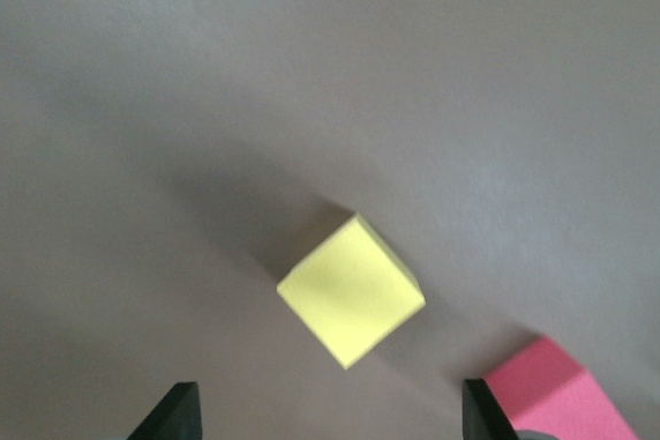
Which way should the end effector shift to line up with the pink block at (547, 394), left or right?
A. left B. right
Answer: B
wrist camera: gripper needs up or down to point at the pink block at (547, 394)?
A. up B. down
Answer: B
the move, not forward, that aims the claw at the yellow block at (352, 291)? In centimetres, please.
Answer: Right 0.7 cm; up 1.5 cm
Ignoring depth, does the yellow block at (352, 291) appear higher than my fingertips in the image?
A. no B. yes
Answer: B
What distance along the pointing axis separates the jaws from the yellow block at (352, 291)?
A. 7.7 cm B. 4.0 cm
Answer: A
